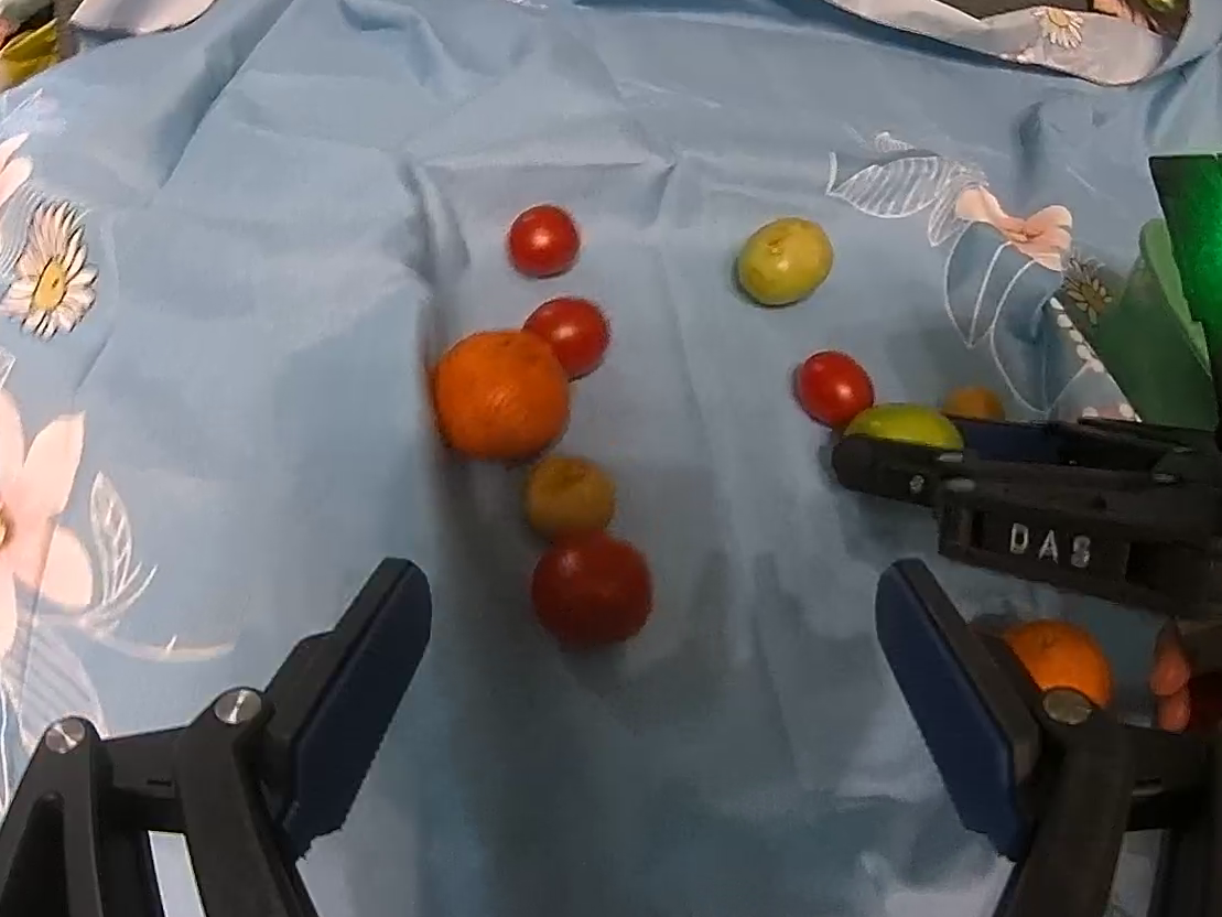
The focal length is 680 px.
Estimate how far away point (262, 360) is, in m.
0.193
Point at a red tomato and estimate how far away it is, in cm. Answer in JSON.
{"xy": [591, 582], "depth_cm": 16.3}
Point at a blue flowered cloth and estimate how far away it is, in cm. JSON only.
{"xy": [125, 432], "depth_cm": 16.7}
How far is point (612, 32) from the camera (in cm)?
42.7
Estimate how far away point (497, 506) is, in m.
0.194
